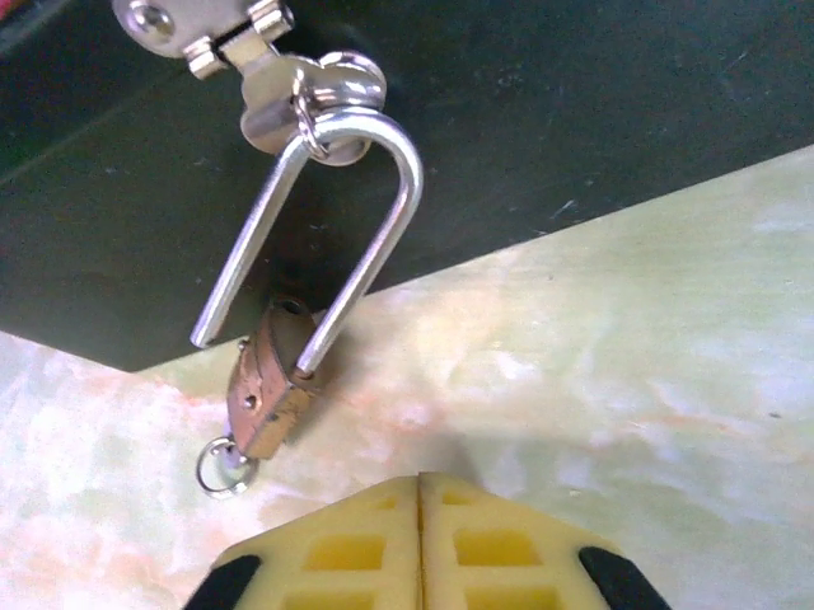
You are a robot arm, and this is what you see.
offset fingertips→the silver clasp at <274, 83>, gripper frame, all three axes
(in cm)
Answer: 2.1 left; 7.1 up; 0.6 forward
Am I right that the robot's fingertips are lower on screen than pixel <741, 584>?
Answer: no
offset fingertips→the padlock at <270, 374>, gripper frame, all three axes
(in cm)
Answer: 3.2 left; 1.4 up; 2.1 forward
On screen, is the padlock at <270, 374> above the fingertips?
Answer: yes
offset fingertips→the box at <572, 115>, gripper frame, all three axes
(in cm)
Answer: 2.6 right; 6.6 up; 2.1 forward
